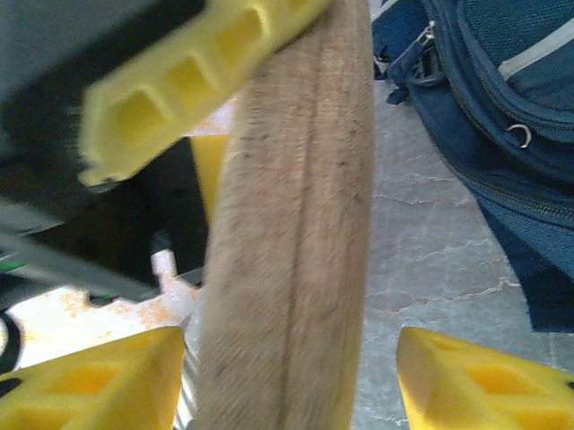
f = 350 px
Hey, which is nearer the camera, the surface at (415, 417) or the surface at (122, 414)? surface at (122, 414)
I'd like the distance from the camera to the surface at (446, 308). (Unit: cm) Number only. 24.5
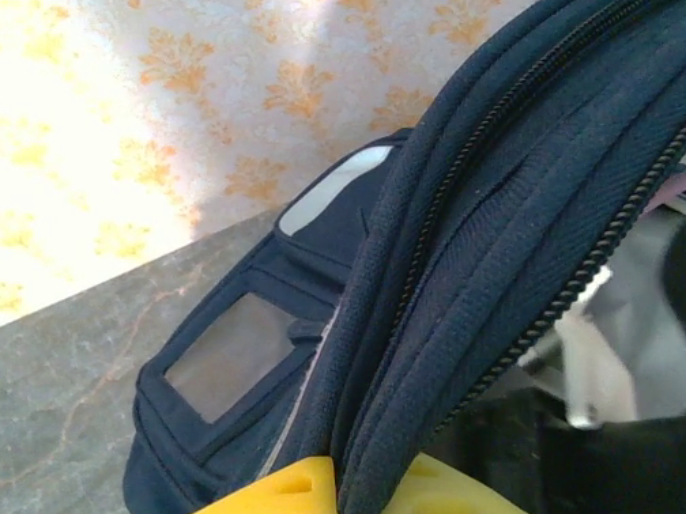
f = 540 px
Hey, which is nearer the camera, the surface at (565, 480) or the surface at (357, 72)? surface at (565, 480)
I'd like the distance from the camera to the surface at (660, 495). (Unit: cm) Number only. 14.9
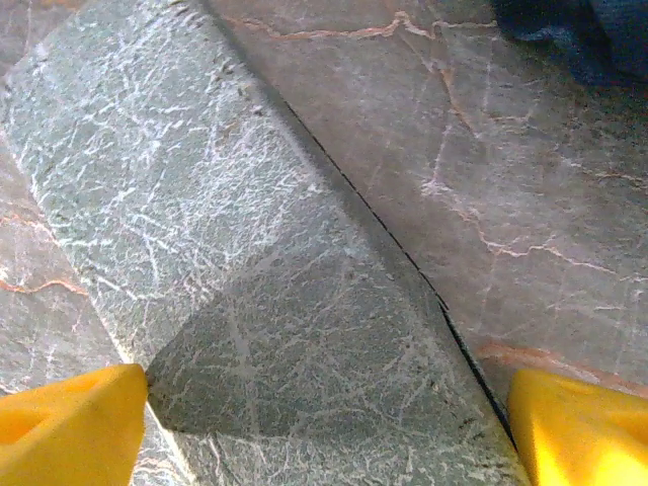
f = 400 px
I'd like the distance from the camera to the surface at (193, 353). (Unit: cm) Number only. 9.5
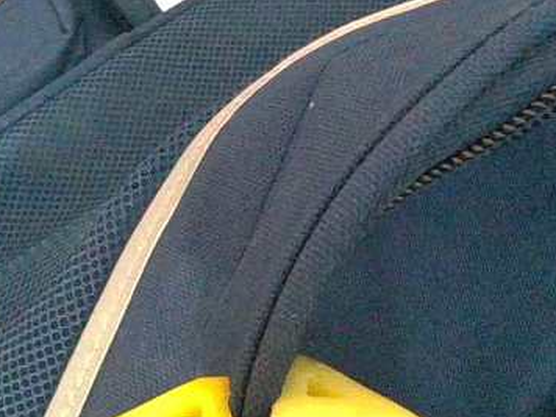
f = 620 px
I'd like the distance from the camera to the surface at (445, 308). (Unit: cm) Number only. 17.2
